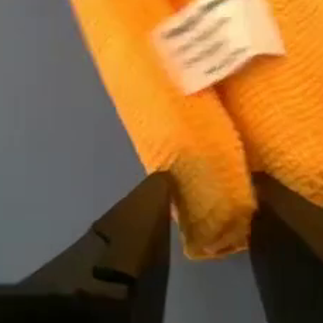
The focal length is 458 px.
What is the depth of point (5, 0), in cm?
18.2
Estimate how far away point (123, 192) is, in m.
0.135
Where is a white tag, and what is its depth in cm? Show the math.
Position in the image: (219, 37)
Endpoints: (160, 58), (270, 10)
Size in pixels = sqrt((270 - 160)^2 + (58 - 10)^2) = 120 px
Physical size ≈ 2.8 cm
Distance from the camera = focal length * physical size / size in pixels = 458 * 2.8 / 120 = 10.7 cm
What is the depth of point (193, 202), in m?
0.100
